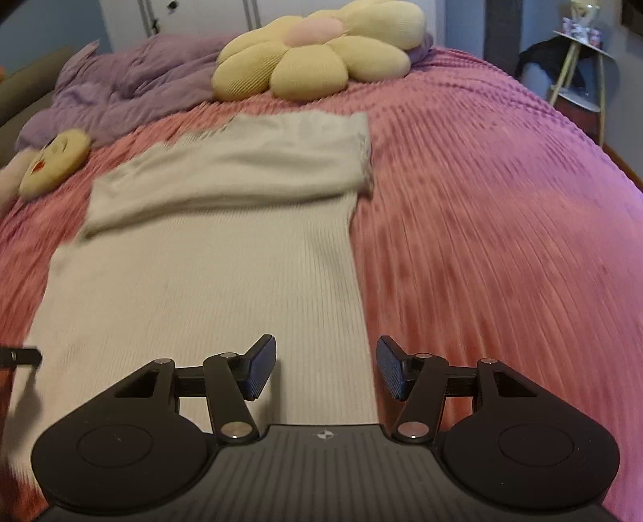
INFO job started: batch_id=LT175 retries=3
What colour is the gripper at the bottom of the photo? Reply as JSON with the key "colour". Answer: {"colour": "black"}
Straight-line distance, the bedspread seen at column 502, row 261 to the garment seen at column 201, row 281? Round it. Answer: 23 cm
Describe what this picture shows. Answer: A black two-armed gripper faces a cream ribbed garment laid out on a pink bed, with a purple blanket and a yellow flower-shaped cushion behind it.
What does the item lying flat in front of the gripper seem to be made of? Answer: Ribbed knit fabric
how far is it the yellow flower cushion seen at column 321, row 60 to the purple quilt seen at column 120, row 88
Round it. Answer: 81 cm
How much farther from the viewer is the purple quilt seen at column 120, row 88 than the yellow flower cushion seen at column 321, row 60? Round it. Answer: 25 cm
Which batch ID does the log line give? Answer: The batch ID is LT175.
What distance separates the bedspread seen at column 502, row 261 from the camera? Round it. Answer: 20 cm
